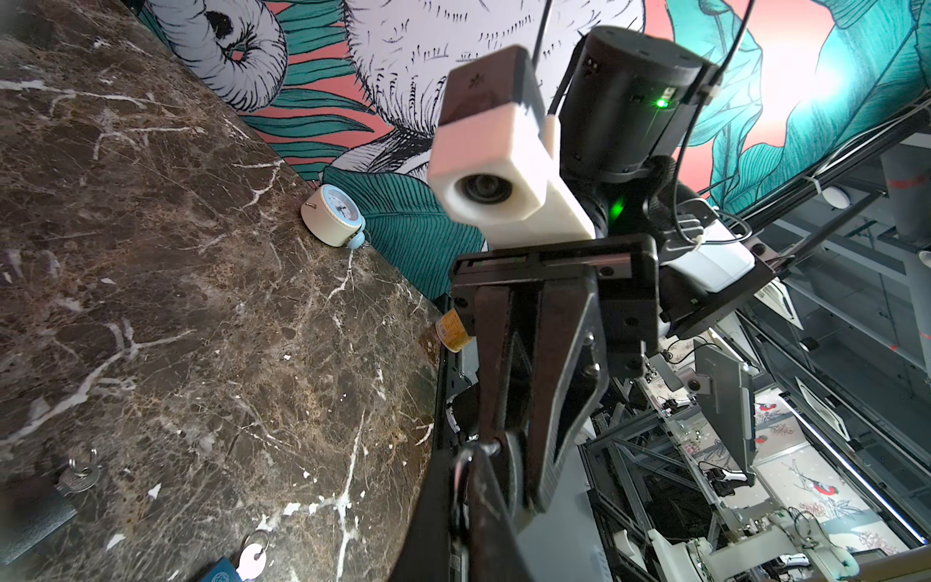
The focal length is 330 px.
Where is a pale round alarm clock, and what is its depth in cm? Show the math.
Location: (331, 215)
Endpoints: (318, 237), (354, 202)
Size in the image = √((354 - 318)² + (237 - 202)²) = 50 px
True size ≈ 8.2 cm
Depth = focal length · true size / size in the image = 330 · 8.2 / 50 = 54.1 cm
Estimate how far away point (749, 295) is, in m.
0.367
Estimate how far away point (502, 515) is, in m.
0.068
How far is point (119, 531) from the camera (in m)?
0.202
